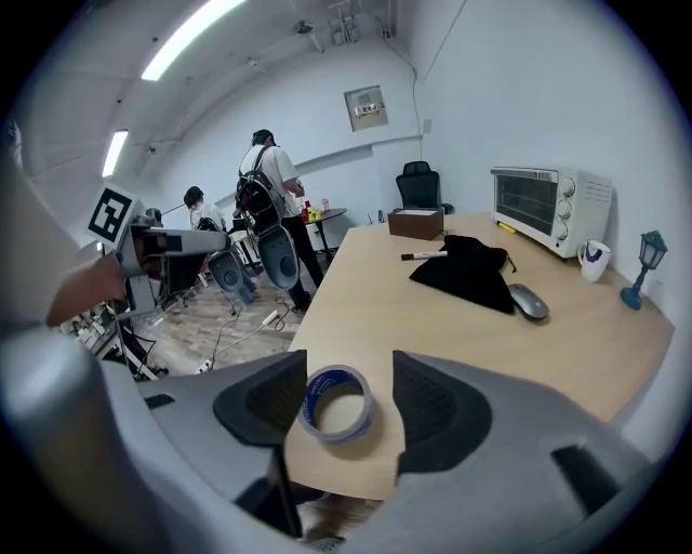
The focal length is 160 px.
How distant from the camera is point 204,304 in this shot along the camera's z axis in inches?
85.34

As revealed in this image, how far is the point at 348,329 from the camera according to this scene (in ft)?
1.01

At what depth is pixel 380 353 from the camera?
0.25 metres

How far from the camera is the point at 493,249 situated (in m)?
0.38

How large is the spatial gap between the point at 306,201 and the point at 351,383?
6.579ft

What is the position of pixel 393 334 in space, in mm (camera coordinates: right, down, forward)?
(81, 112, 273)

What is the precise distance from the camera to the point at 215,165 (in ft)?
6.83

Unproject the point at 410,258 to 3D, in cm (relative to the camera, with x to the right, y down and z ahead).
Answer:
(19.4, -4.2, 48.2)

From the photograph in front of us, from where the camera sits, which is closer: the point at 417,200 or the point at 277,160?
the point at 277,160

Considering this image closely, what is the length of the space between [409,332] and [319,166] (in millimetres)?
2383

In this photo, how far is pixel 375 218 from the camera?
2.22m

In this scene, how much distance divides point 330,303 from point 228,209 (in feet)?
10.57

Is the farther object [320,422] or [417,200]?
[417,200]

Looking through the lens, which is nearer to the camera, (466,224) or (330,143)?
(466,224)

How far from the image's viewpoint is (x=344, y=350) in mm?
269

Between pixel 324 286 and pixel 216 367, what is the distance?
1.50 m

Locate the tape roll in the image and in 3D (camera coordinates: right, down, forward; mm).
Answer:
(336,407), at (-14, 187, 187)

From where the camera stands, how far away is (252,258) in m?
2.88
